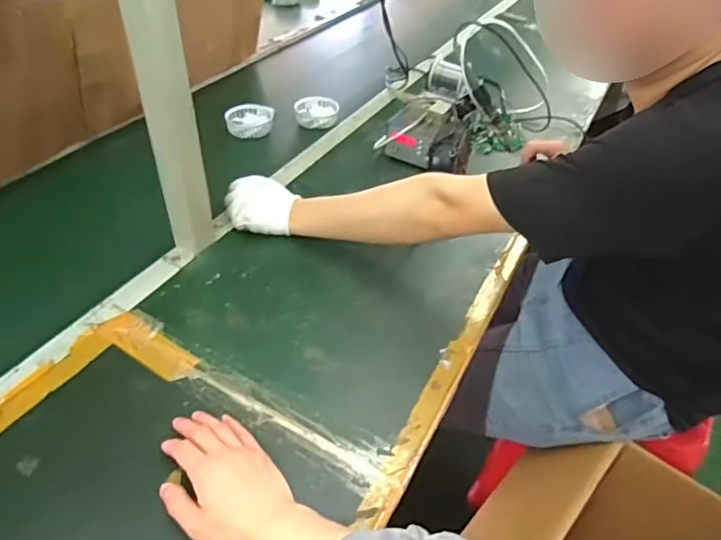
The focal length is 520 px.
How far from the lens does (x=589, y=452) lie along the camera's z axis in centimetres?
82.0

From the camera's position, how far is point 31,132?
87.8 centimetres

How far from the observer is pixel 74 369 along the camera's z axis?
0.600 metres

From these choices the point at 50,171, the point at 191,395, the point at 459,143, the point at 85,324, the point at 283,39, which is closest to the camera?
the point at 191,395

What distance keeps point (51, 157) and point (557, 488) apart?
3.313ft

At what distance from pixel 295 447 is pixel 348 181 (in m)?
0.536

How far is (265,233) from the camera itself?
0.780 m

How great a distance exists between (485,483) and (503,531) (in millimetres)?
424

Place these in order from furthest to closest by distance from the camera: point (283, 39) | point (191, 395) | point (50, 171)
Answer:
point (283, 39)
point (50, 171)
point (191, 395)

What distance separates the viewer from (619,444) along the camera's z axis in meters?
0.787

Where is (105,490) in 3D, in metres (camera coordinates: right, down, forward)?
(-0.243, 0.210, 0.502)

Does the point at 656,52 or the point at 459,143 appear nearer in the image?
the point at 656,52

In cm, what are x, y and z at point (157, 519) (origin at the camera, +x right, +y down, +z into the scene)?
(-18.5, 22.9, 48.1)

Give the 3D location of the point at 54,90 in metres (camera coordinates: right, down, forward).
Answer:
(-0.494, -0.291, 0.855)

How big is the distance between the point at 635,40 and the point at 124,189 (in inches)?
37.78

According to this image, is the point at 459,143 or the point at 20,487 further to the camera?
the point at 459,143

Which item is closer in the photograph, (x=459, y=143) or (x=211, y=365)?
(x=211, y=365)

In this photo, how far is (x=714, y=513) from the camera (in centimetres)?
77.8

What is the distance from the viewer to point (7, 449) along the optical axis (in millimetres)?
524

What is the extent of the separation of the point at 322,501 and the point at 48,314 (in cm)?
79.6

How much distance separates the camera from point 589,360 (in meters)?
0.794

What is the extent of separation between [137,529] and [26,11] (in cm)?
72.1

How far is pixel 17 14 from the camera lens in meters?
0.751
